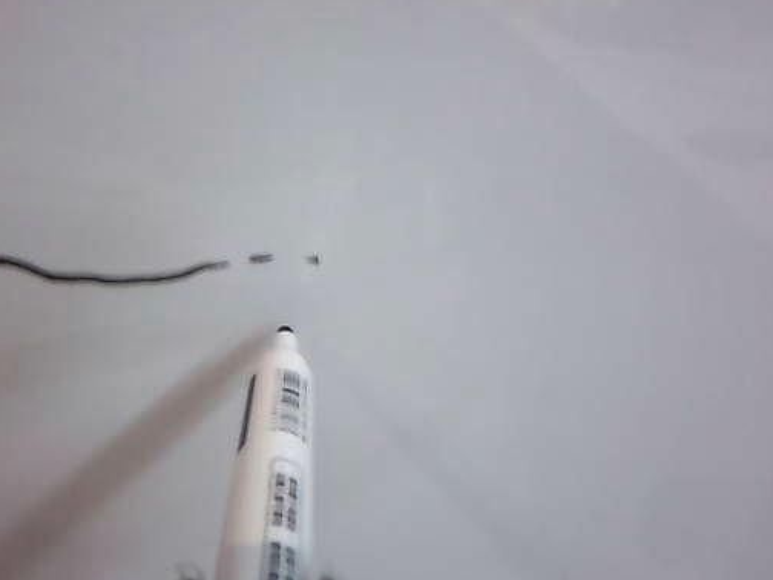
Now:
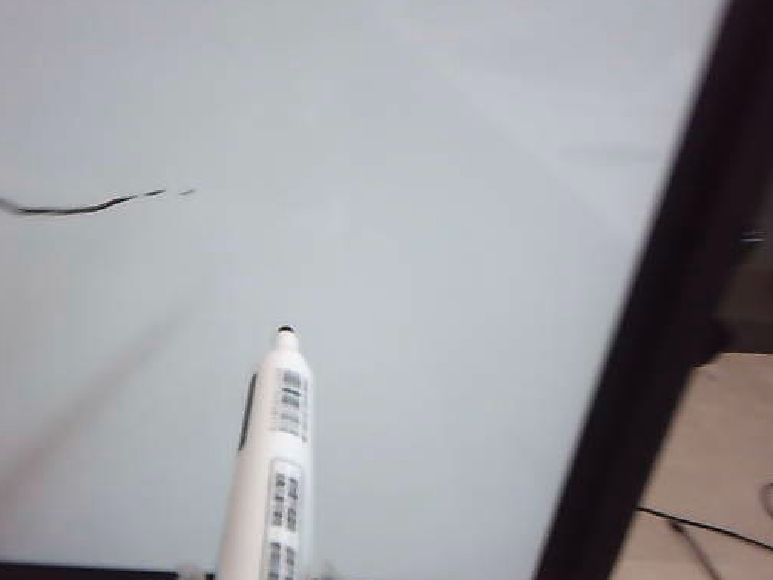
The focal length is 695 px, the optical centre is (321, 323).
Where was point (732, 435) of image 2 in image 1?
out of view
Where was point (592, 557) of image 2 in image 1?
out of view
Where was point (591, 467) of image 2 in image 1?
out of view
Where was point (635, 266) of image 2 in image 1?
out of view
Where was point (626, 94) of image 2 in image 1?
out of view
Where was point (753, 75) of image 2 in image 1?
out of view
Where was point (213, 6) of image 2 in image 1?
out of view
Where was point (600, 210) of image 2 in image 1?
out of view
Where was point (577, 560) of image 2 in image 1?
out of view
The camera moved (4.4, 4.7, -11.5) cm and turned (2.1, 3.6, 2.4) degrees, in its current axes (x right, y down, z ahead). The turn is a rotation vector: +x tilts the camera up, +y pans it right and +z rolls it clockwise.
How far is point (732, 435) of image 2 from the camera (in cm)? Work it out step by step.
Match in image 1: out of view, so can't triangulate
Depth by eye ≈ 202.7 cm
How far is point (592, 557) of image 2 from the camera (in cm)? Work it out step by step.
Match in image 1: out of view, so can't triangulate
Depth by eye ≈ 37.8 cm
